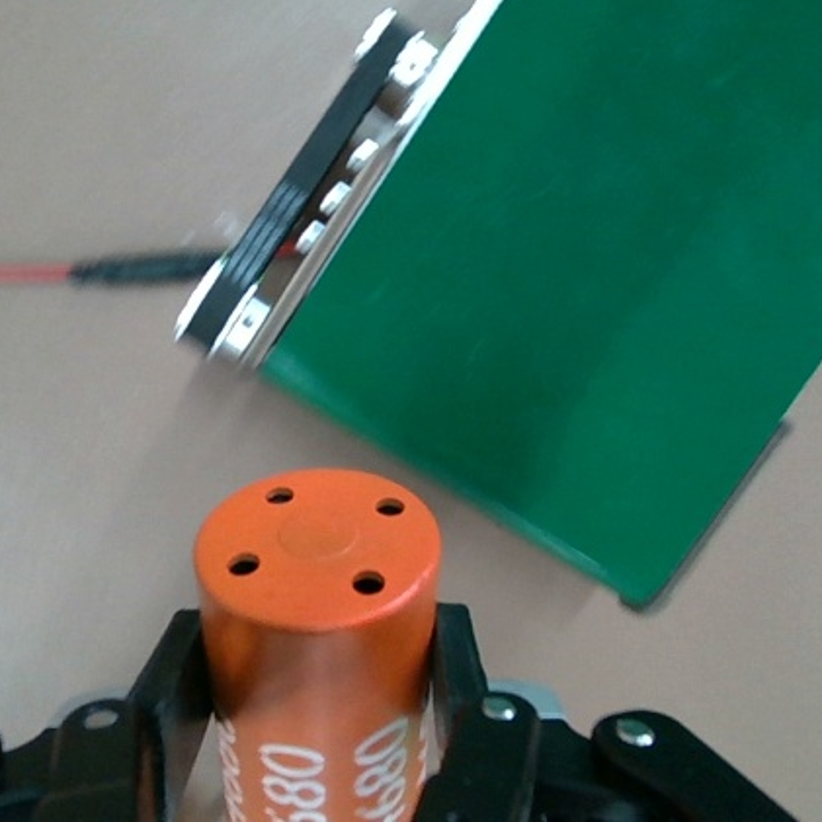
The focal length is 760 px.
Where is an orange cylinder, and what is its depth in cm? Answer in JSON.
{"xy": [317, 563], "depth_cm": 12.9}
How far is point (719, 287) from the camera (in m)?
0.231
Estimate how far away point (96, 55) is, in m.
0.271
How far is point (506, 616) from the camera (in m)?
0.319
